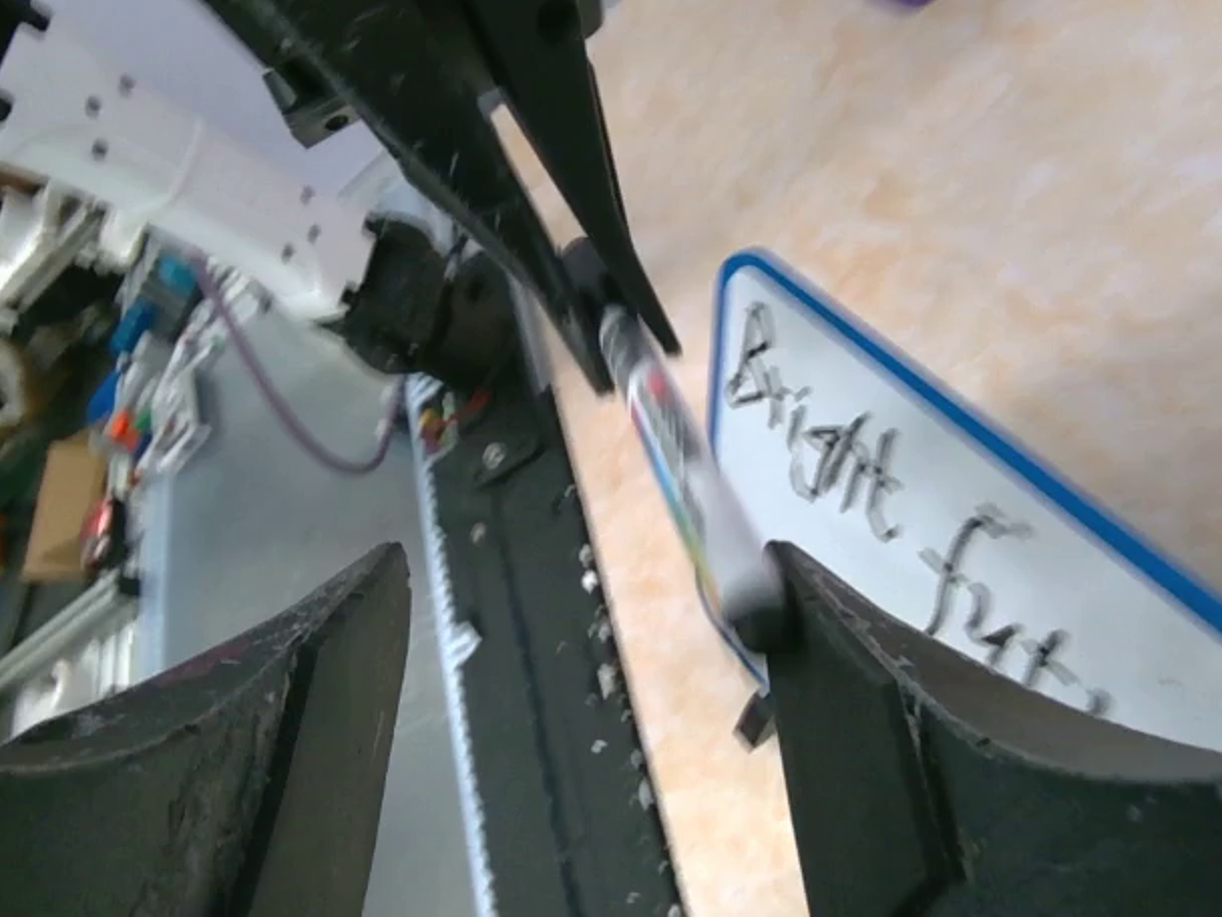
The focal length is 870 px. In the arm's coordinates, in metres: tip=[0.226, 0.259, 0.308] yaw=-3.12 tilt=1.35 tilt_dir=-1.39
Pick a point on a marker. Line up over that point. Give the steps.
Marker: pixel (738, 574)
Spot straight below the gripper: (991, 727)
Error right in the picture ≈ 0.027 m, after correcting for the viewing angle (in raw pixels, the point is left of the landing spot)
Error up in the picture ≈ -0.006 m, after correcting for the viewing angle (in raw pixels, the point is above the landing spot)
Picture right, in the arm's axes = (cos(yaw), sin(yaw)) = (cos(-3.12), sin(-3.12)) = (-1.000, -0.022)
Picture up, in the arm's axes = (-sin(yaw), cos(yaw)) = (0.022, -1.000)
Move = error right * picture right + error up * picture up = 0.027 * (-1.000, -0.022) + (-0.006) * (0.022, -1.000) = (-0.027, 0.005) m
Target = tip + move = (0.226, 0.259) + (-0.027, 0.005) = (0.199, 0.264) m
Distance to move = sqrt((-0.027)^2 + 0.005^2) = 0.027 m
Lined up before the move (within 0.02 m)? 0.027 >= 0.02, so no
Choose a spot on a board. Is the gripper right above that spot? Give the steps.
Board: pixel (875, 475)
Spot straight below the gripper: (991, 727)
Error right in the picture ≈ 0.008 m, after correcting for the viewing angle (in raw pixels, the point is left of the landing spot)
Error up in the picture ≈ 0.063 m
Picture right, in the arm's axes = (cos(yaw), sin(yaw)) = (cos(-3.12), sin(-3.12)) = (-1.000, -0.022)
Picture up, in the arm's axes = (-sin(yaw), cos(yaw)) = (0.022, -1.000)
Move = error right * picture right + error up * picture up = 0.008 * (-1.000, -0.022) + 0.063 * (0.022, -1.000) = (-0.007, -0.063) m
Target = tip + move = (0.226, 0.259) + (-0.007, -0.063) = (0.219, 0.196) m
Distance to move = sqrt((-0.007)^2 + (-0.063)^2) = 0.063 m
Lined up (within 0.02 m)? 0.063 >= 0.02, so no
